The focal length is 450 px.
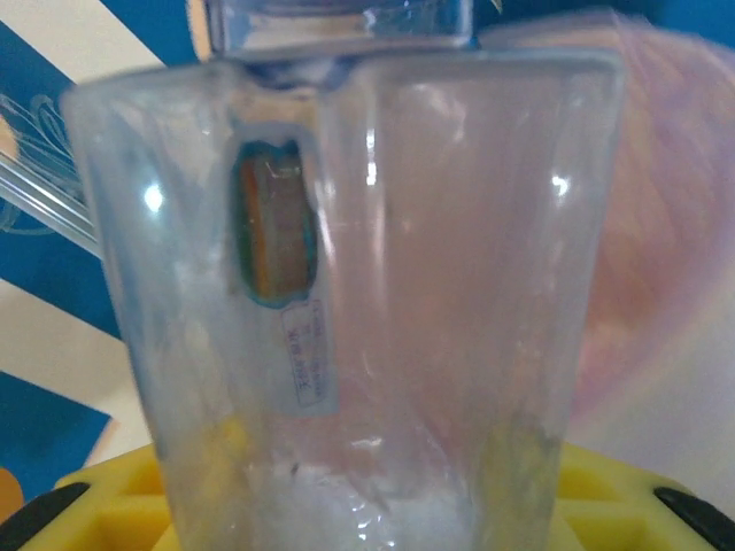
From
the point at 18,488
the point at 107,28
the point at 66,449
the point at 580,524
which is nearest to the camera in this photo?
the point at 580,524

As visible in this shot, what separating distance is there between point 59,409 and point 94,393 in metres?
0.050

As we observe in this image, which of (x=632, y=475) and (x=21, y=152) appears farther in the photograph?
(x=21, y=152)

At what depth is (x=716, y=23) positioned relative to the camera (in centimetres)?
26.6

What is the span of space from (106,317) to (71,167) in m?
0.244

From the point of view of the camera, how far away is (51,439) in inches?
25.33

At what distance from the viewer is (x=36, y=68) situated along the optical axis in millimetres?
466

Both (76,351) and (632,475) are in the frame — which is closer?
(632,475)

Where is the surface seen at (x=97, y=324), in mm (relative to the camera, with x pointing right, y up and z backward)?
(-425, -77, -709)

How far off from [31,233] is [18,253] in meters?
0.033

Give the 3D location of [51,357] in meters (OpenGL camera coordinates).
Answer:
(-0.461, -0.121, -0.656)

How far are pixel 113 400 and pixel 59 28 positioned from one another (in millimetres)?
536

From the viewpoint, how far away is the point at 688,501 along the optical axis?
0.064 metres

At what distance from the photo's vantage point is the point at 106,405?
704 mm

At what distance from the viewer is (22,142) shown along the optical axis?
591 millimetres

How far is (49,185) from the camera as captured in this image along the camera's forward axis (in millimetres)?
659

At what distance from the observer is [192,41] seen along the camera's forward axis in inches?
15.16
